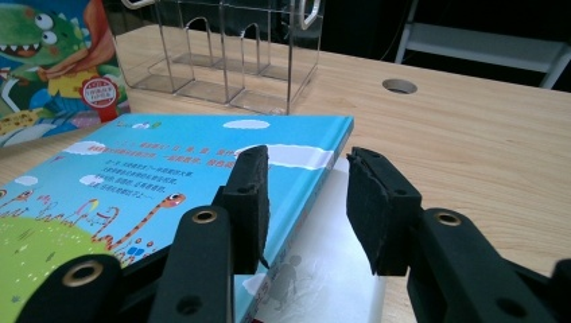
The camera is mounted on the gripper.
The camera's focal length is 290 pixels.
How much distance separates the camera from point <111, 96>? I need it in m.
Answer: 0.329 m
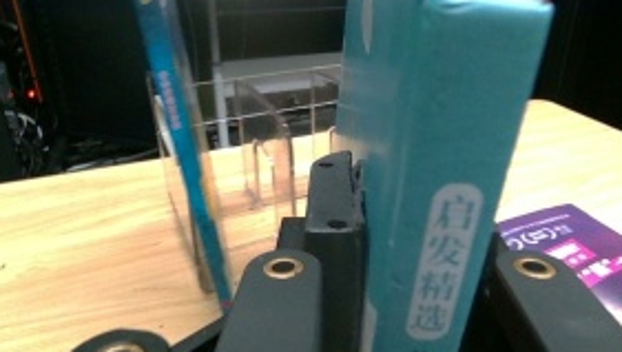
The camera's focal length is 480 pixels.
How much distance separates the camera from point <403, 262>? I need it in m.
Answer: 0.061 m
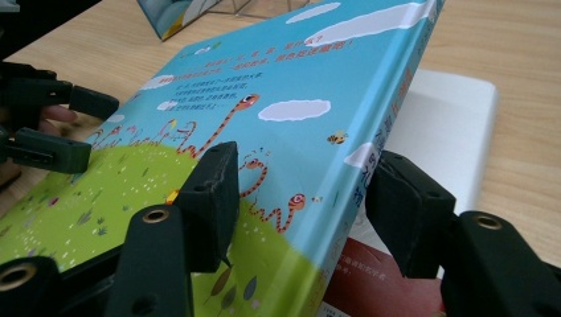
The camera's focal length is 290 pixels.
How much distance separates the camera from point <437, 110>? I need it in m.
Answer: 0.180 m
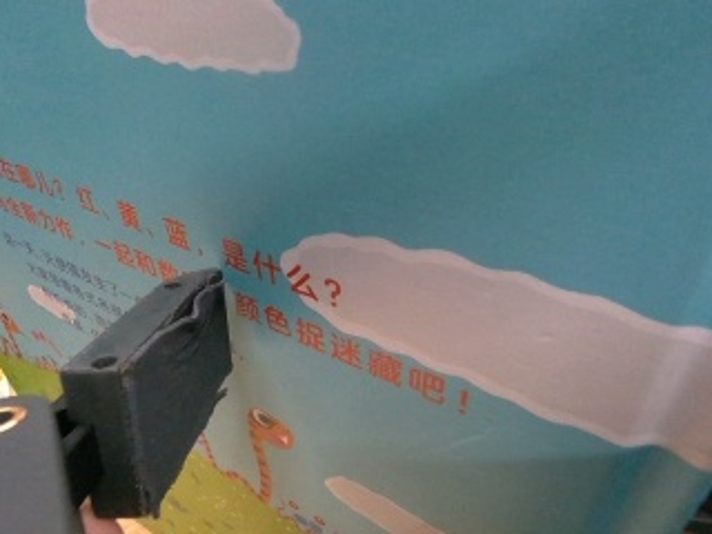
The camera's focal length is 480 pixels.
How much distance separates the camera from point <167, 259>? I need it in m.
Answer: 0.099 m
